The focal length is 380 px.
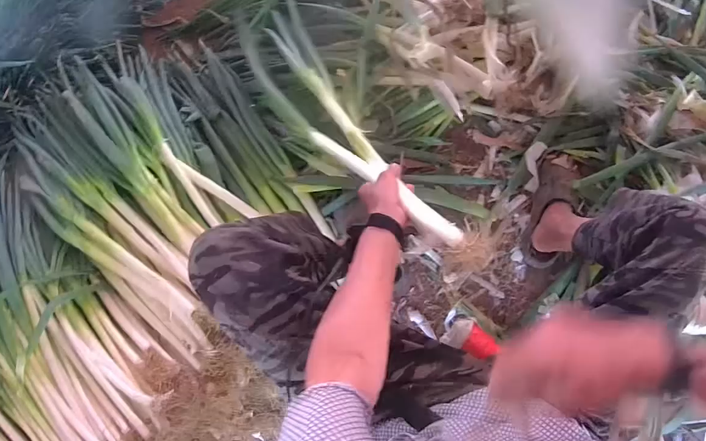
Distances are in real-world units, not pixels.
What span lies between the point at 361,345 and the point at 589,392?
0.760 ft

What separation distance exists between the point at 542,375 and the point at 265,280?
330mm

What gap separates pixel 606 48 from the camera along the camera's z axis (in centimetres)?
71.0

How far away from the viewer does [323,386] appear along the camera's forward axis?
32.5 cm

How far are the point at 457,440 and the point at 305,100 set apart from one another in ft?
2.53

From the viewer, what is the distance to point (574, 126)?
0.75 metres

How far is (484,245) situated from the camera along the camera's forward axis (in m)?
0.81

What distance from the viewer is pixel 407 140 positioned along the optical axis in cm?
87.4

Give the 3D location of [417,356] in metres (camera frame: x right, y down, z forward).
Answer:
(0.081, 0.183, 0.472)

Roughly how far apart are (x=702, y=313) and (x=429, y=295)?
0.58 metres

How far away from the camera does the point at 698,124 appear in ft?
1.74

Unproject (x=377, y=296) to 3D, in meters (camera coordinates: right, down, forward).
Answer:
(0.028, 0.089, 0.434)

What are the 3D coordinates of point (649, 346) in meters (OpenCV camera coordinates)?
(0.212, 0.096, 0.198)

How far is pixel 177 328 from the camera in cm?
66.7

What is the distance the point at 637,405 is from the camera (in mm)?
224

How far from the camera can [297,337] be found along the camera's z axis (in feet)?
1.44

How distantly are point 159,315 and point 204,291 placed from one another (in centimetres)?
33.6
